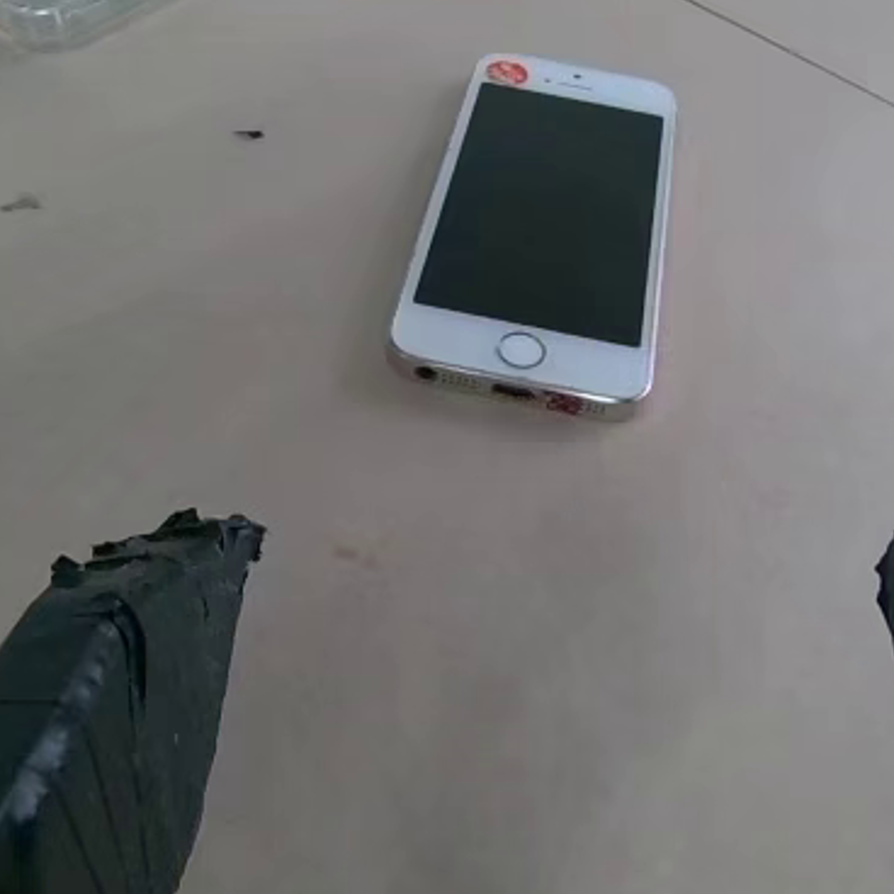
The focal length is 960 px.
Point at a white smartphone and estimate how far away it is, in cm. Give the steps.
Position in the image: (542, 232)
Edges: (429, 205), (661, 257)
Size in the image = √((661 − 429)² + (257 − 205)²) = 238 px
Actual size ≈ 5.4 cm
Distance = focal length × actual size ÷ size in the image = 960 × 5.4 ÷ 238 = 21.8 cm
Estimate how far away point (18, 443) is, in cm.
17.5
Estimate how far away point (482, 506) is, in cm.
17.7
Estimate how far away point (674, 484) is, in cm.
18.3
